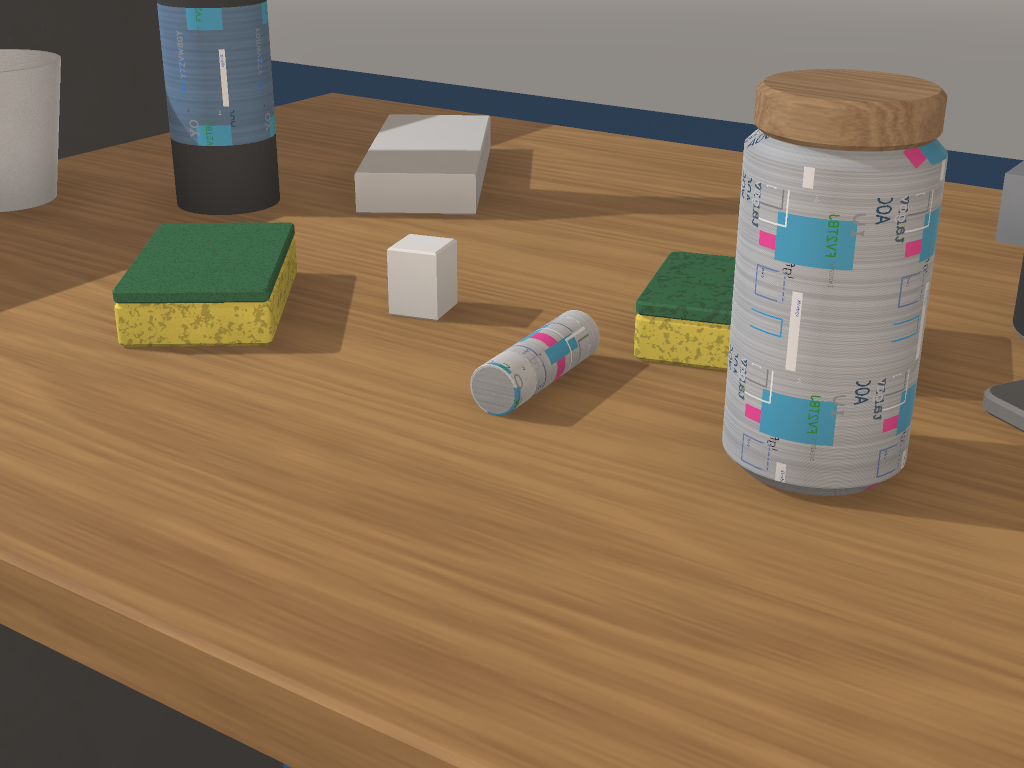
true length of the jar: 5.5 in.
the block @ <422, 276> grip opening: 1.2 in.
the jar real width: 2.5 in.
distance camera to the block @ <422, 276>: 23.4 in.
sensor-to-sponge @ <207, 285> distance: 22.2 in.
